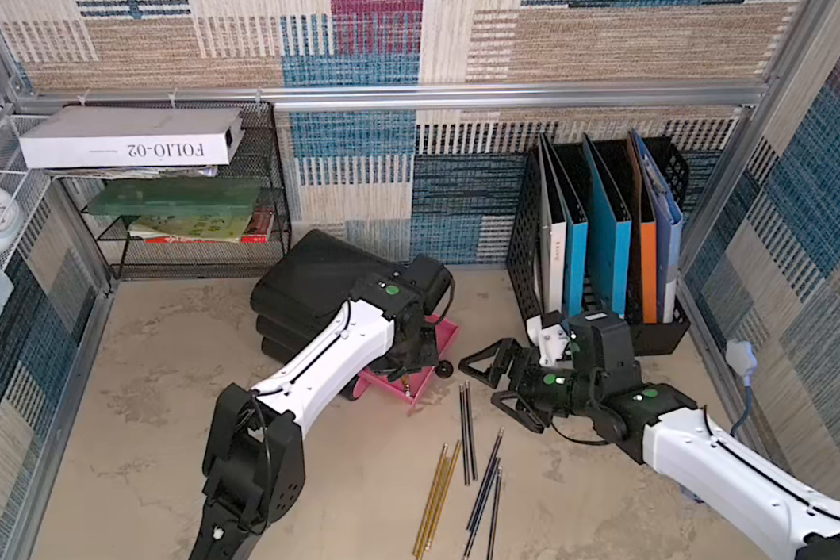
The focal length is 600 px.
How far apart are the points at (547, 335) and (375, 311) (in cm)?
26.3
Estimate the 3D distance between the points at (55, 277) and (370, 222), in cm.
59.5
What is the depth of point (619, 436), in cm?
62.6
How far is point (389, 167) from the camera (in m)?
1.09
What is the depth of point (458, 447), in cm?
97.7
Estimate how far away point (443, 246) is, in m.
1.24
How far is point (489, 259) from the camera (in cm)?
127.2
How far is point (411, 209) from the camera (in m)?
1.17
